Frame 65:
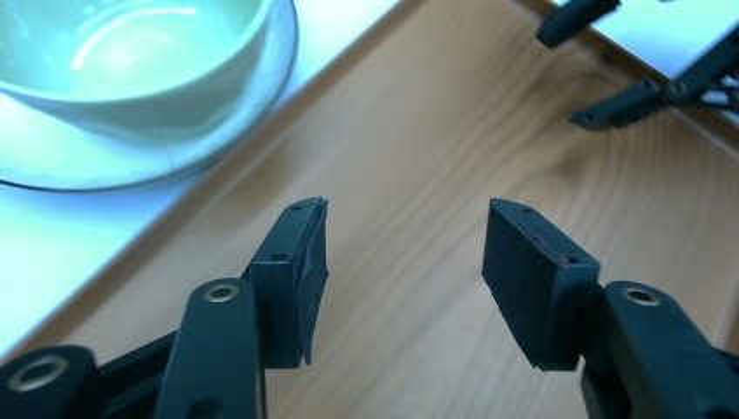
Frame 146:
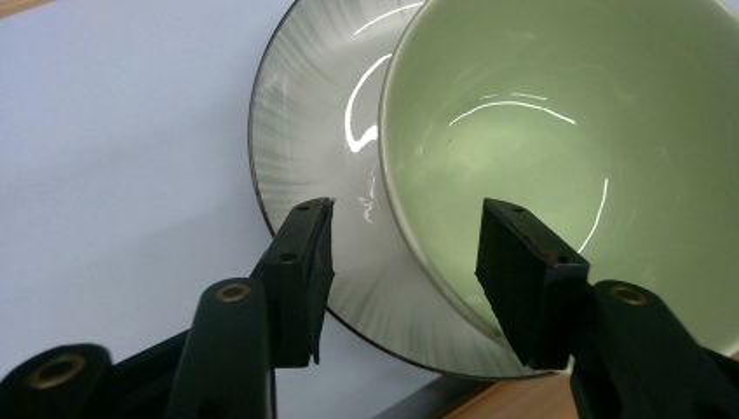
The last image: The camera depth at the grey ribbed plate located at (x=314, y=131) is 0.159 m.
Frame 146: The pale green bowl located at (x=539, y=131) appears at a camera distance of 0.171 m.
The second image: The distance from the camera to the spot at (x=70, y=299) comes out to 0.147 m.
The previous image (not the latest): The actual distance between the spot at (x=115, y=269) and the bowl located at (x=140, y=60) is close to 0.117 m.
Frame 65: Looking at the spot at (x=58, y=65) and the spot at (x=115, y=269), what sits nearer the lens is the spot at (x=115, y=269).
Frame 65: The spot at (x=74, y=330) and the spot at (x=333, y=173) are 0.134 m apart.
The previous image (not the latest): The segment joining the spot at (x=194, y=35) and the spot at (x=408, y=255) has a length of 0.174 m.
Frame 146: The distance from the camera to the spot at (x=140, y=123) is 0.162 m.
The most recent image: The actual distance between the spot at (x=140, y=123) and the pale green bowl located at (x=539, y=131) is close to 0.176 m.
